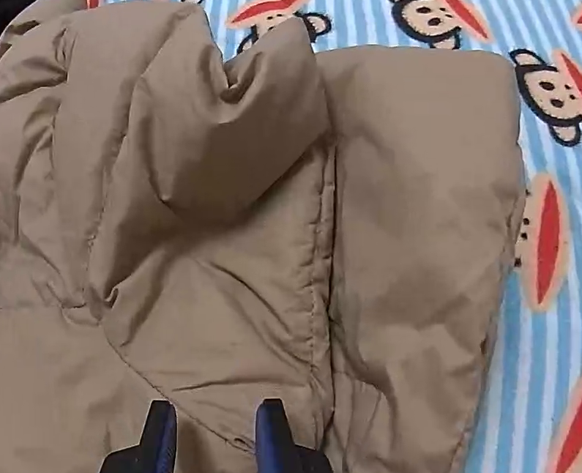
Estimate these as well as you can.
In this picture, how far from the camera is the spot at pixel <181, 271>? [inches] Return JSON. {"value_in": 6.4}
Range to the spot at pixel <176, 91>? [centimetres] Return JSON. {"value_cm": 13.8}
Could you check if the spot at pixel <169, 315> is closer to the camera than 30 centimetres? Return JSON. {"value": true}
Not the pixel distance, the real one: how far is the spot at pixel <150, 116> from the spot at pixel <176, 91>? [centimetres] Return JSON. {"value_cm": 1.2}
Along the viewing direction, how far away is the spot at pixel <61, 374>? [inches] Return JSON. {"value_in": 6.1}
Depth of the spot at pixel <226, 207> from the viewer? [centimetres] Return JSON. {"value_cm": 15.8}
